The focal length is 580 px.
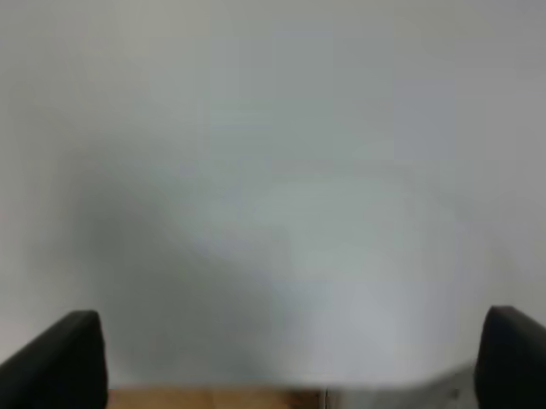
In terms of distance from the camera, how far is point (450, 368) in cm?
30.0

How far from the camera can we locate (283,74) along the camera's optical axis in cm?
24.4

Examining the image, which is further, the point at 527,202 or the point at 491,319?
the point at 527,202

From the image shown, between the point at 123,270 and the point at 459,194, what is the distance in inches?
6.47

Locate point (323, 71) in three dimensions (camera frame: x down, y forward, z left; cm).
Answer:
(-5.6, 24.3, -2.1)

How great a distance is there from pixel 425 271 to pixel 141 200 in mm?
139

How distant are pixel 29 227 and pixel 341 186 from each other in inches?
5.94

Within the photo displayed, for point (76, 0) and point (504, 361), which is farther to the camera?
point (76, 0)

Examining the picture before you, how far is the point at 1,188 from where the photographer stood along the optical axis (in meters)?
0.273

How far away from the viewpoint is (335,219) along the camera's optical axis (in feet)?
0.888

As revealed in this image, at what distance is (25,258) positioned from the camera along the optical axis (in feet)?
0.950

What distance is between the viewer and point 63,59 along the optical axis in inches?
9.71

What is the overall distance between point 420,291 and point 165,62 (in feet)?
0.526

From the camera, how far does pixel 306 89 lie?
24.6 cm

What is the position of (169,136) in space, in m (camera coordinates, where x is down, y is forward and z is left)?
(-0.030, 0.258, 0.046)

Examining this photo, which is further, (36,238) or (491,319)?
(36,238)

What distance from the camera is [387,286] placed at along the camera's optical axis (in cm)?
28.4

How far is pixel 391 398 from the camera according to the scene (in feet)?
1.645

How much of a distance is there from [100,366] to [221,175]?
0.496 feet

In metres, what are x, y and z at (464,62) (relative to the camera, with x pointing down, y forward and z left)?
(-0.058, 0.240, -0.078)

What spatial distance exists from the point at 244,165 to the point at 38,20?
0.103 metres
